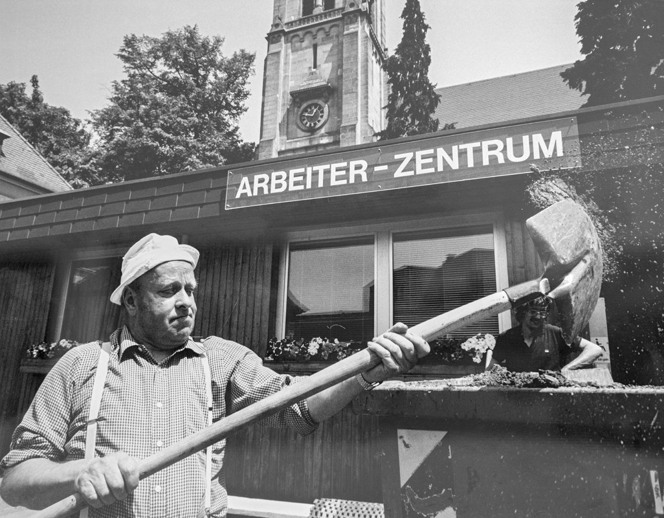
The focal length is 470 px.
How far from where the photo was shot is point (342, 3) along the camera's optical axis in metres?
29.6

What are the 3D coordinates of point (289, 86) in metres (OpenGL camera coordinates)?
(-2.59, 10.53, -28.73)

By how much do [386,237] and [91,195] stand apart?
412cm

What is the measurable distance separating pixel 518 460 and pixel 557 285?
2.92 ft

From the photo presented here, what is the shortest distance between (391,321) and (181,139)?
22683 mm

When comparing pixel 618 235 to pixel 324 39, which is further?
pixel 324 39

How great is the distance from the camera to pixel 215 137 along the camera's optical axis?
2609 centimetres

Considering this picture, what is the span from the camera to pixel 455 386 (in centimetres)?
215

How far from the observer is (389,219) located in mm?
5578

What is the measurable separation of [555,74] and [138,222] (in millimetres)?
23369

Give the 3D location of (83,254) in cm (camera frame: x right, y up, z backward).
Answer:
(-376, 6, -712)

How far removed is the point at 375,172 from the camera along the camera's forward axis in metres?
5.10

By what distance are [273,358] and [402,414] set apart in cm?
350

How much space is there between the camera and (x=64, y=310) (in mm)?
7125

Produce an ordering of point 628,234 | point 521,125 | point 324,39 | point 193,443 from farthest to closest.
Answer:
point 324,39 → point 521,125 → point 628,234 → point 193,443

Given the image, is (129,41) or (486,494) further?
(129,41)

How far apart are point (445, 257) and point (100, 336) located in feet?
16.3

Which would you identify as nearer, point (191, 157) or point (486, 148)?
point (486, 148)

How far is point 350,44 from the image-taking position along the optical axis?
27156 millimetres

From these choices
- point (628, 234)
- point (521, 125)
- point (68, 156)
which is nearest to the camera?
point (628, 234)

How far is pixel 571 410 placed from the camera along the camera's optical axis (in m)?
1.92

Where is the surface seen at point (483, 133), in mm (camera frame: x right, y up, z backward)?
(1521, 1267, -4738)

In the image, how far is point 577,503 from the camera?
5.95 ft
